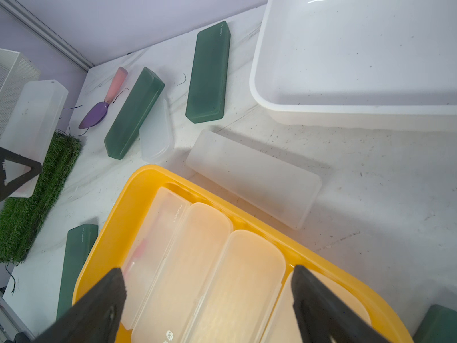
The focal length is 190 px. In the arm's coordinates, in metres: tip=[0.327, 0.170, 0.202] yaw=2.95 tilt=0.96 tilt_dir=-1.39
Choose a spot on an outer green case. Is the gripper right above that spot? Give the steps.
Outer green case: pixel (209, 72)
Spot straight below the gripper: (268, 266)
Offset right in the picture: about -0.070 m
Offset up in the picture: about 0.310 m
Picture right, in the arm's axes = (cos(yaw), sin(yaw)) = (cos(2.95), sin(2.95)) = (-0.982, 0.190)
Picture up, in the arm's axes = (-sin(yaw), cos(yaw)) = (-0.190, -0.982)
Move = offset right * picture right + offset up * picture up = -0.070 * (-0.982, 0.190) + 0.310 * (-0.190, -0.982) = (0.010, -0.318) m
Goal = tip + move = (0.327, 0.170) + (0.010, -0.318) = (0.337, -0.148) m
Distance to move = sqrt(0.010^2 + (-0.318)^2) = 0.318 m
Lined up (within 0.02 m)? 0.318 >= 0.02, so no
